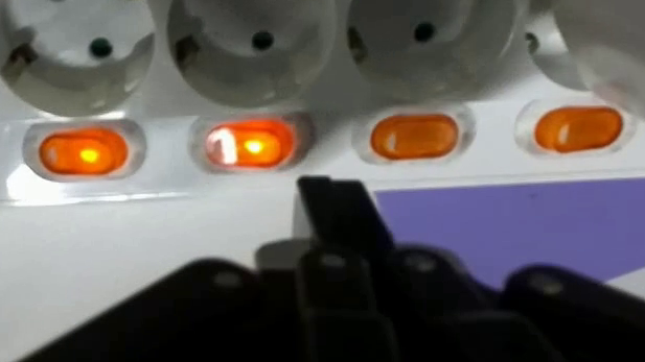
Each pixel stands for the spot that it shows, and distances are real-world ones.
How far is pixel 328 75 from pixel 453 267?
71mm

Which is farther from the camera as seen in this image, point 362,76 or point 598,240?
point 598,240

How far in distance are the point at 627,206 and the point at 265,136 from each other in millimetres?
136

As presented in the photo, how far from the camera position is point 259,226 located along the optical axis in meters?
0.250

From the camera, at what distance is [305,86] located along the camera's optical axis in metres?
0.190

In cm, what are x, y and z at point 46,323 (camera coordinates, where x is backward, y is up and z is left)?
(-25.4, -5.0, 9.4)

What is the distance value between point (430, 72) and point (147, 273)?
0.379 ft

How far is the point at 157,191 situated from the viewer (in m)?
0.197

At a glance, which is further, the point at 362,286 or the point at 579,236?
the point at 579,236

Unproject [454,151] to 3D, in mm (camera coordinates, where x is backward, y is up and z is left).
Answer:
(-205, 8, -33)

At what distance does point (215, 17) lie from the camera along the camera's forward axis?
7.57 inches

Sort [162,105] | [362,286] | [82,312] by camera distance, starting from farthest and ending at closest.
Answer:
[82,312] > [162,105] > [362,286]

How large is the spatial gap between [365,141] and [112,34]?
0.070 meters

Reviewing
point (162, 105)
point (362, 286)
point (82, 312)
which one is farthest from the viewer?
point (82, 312)

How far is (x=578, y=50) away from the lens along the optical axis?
0.581ft

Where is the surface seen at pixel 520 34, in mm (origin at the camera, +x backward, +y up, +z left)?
(-190, 35, -46)

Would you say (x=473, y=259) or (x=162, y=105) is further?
(x=473, y=259)

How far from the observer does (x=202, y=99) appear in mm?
185

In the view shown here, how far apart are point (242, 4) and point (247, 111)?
28 mm

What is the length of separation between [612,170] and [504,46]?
0.050 m

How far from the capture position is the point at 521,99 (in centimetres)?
20.0

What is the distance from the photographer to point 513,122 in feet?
0.666

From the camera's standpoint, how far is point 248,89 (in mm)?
192
